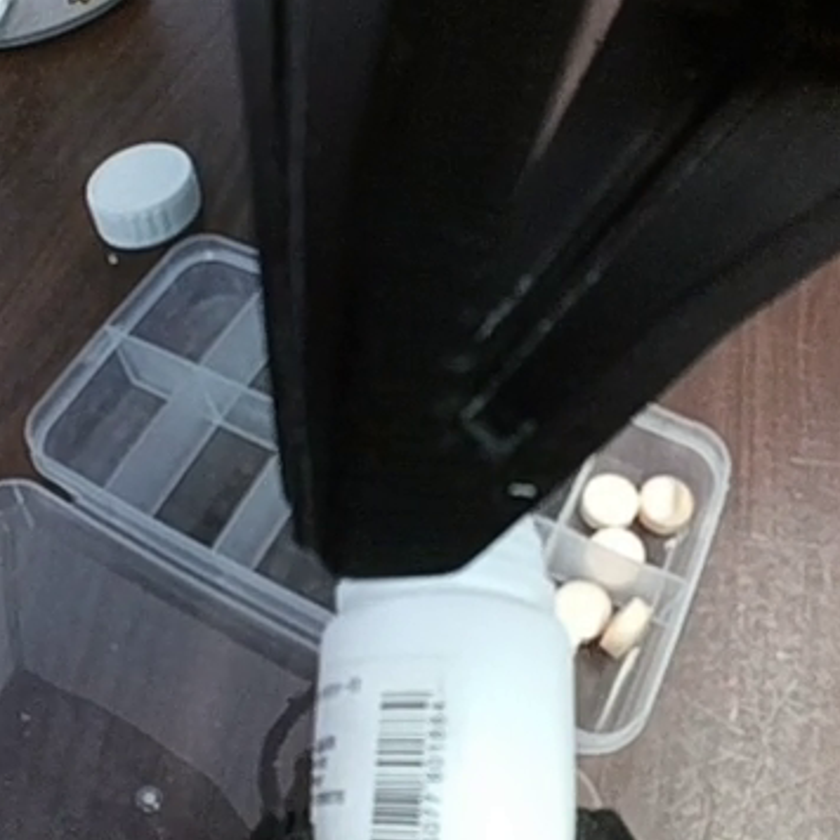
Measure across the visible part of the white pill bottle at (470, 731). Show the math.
Real size ~ 2.9 cm
Opposite edges: (316, 728), (571, 733)
Size in the image = sqrt((571 - 316)**2 + (733 - 728)**2) = 255 px
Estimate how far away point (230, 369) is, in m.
0.17
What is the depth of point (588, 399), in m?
0.06
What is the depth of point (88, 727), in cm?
13.1
